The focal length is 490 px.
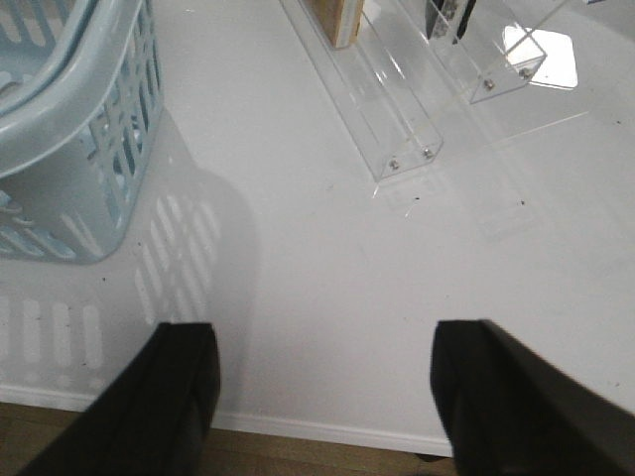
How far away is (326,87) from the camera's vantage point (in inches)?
17.12

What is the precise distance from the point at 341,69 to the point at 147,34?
189mm

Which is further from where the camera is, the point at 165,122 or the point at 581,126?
the point at 581,126

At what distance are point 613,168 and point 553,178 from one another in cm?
6.0

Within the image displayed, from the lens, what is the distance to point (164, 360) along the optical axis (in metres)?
0.10

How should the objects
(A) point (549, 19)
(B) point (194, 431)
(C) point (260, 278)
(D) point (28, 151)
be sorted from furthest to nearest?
(A) point (549, 19)
(C) point (260, 278)
(D) point (28, 151)
(B) point (194, 431)

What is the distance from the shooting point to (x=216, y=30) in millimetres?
451

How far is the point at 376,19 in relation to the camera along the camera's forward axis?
0.48 m

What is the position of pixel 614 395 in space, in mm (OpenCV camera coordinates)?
(209, 117, 342)

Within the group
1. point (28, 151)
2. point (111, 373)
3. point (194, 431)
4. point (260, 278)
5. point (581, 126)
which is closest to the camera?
point (194, 431)

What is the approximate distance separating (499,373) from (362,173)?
1.031 ft

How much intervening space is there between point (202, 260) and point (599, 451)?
31.2cm

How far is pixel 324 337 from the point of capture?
339mm

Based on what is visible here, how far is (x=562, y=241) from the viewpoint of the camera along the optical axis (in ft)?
1.28

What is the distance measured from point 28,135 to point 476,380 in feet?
0.55

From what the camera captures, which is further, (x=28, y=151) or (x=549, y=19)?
(x=549, y=19)

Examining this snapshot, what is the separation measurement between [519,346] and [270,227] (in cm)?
28.4

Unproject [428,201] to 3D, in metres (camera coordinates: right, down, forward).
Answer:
(0.092, -0.020, 0.394)

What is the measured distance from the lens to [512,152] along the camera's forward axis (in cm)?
42.5

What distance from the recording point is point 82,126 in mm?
193

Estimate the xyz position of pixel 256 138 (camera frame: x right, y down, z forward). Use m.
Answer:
(-0.048, -0.073, 0.404)

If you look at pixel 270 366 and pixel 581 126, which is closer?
pixel 270 366

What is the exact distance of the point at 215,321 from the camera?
0.34m
